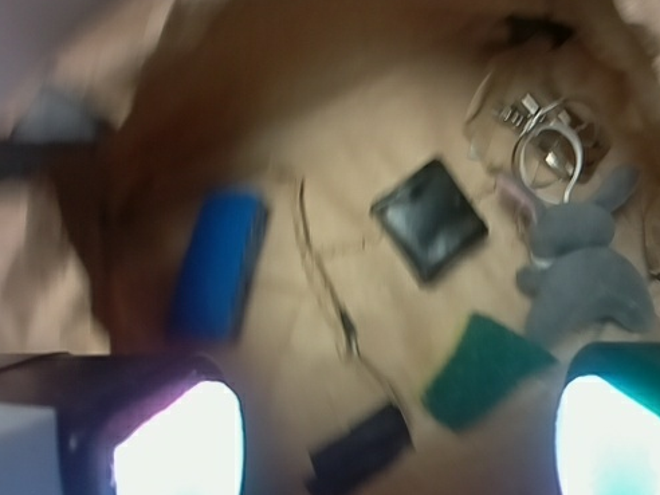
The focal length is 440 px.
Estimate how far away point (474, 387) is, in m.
0.20
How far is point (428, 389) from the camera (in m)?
0.21
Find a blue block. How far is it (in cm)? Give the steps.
Location: (219, 262)
Opposite edges: (198, 344), (238, 189)
Size in the image = sqrt((238 - 198)**2 + (344 - 189)**2) = 160 px
Real size ~ 7.6 cm
Depth = focal length * real size / size in the image = 440 * 7.6 / 160 = 20.9 cm
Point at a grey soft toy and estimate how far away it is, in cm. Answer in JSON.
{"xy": [588, 267], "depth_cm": 19.2}
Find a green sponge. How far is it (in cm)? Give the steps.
Location: (484, 369)
Opposite edges: (456, 429), (516, 332)
Size in the image = sqrt((516 - 456)**2 + (429 - 332)**2) = 114 px
Real size ~ 5.2 cm
Depth = focal length * real size / size in the image = 440 * 5.2 / 114 = 20.1 cm
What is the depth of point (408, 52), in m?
0.24
